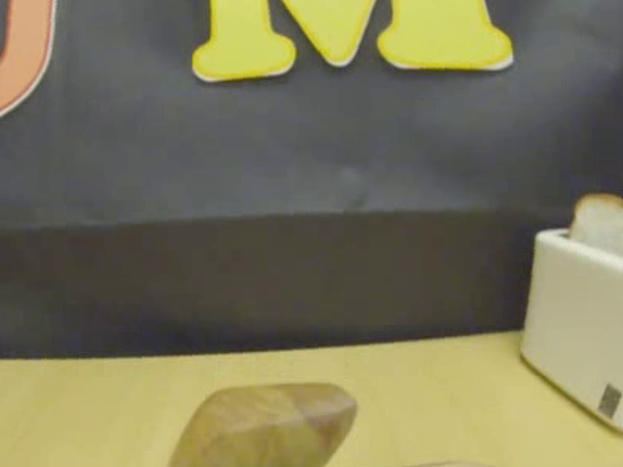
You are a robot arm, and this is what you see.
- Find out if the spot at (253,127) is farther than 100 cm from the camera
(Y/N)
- N
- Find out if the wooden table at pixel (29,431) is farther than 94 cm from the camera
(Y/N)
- N
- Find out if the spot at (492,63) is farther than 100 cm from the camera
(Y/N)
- N
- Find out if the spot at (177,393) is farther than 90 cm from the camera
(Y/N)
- N
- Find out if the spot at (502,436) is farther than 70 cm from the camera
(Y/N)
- N
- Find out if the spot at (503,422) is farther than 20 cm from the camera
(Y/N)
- Y
